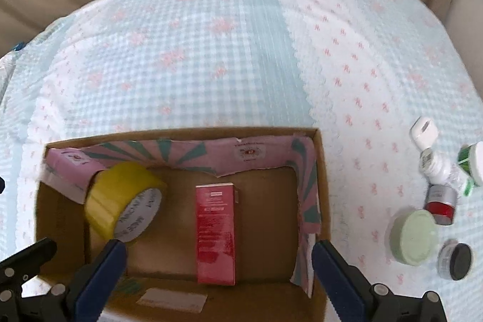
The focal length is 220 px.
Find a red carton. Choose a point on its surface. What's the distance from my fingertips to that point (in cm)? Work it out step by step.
Where the fingertips would meet: at (217, 237), depth ~ 12.9 cm
Red carton: at (217, 235), depth ~ 21.5 cm
Ahead = object depth - fingertip depth = 21.5 - 12.9 = 8.6 cm
Right of the fingertips ~ 0.0 cm
Down from the fingertips ~ 2.2 cm
Distance = sqrt(ahead**2 + right**2 + down**2) = sqrt(8.6**2 + 0.0**2 + 2.2**2) = 8.9 cm
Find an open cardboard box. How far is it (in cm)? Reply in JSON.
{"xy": [320, 207], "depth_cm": 15.3}
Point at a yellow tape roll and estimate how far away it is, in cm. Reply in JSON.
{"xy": [124, 203], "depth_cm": 19.1}
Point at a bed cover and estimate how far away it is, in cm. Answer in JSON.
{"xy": [198, 61], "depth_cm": 30.4}
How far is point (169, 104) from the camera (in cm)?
29.8
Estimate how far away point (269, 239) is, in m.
0.233
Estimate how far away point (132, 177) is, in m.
0.206
